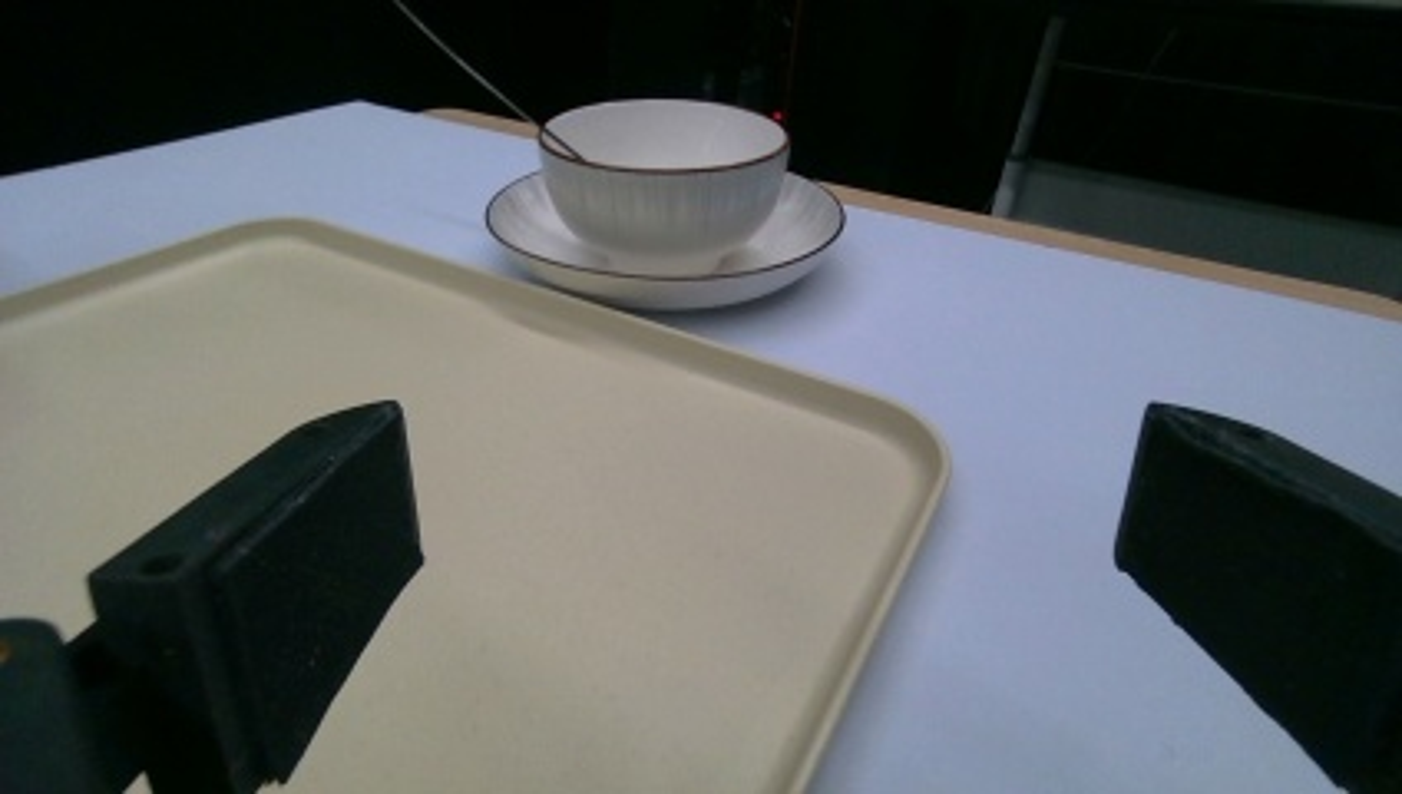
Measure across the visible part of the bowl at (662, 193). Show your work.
Actual size ≈ 10.2 cm
Edges: (547, 186), (782, 186)
Apparent size = 782 − 547 = 235 px
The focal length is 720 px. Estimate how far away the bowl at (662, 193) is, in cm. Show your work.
Depth = focal length × actual size ÷ apparent size = 720 × 10.2 ÷ 235 = 31.3 cm
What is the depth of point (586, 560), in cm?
20.8
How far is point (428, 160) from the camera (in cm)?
51.7
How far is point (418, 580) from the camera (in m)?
0.201
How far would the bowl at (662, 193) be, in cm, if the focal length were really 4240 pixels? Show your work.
Depth = focal length × actual size ÷ apparent size = 4240 × 10.2 ÷ 235 = 184.0 cm
